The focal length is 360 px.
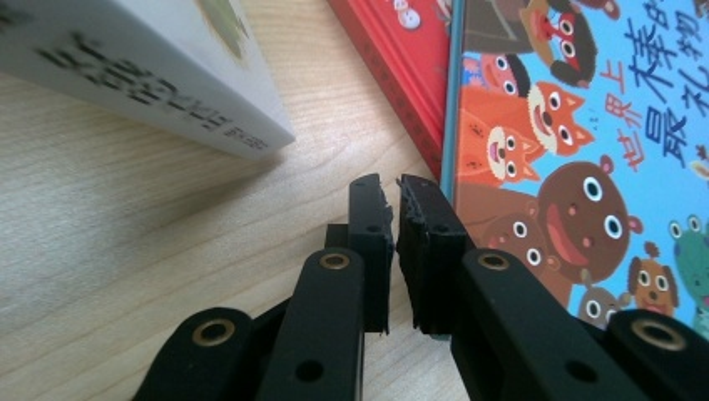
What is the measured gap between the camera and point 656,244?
0.160 metres

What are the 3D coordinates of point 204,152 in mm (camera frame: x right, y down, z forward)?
(-46, -15, 111)

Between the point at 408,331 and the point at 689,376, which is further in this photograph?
the point at 408,331

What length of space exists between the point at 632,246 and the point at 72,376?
0.201 m

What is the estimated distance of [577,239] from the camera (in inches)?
5.64

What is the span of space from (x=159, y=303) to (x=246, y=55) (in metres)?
0.069

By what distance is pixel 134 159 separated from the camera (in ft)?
0.339

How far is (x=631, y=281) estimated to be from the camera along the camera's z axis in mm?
148

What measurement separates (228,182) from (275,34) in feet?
0.187

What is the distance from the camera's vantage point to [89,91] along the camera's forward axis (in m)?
0.047

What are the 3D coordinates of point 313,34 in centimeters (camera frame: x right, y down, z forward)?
(-1.5, -6.1, 13.3)

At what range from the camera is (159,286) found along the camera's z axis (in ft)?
0.324

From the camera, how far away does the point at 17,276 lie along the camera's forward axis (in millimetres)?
89

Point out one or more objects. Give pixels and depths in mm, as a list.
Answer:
- animal book [586,126]: 158 mm
- red book [402,50]: 132 mm

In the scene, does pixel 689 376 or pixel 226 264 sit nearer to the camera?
pixel 689 376

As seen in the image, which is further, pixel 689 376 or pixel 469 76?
pixel 469 76

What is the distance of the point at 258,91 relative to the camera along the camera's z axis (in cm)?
8.5

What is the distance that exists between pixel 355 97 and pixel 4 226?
0.107m
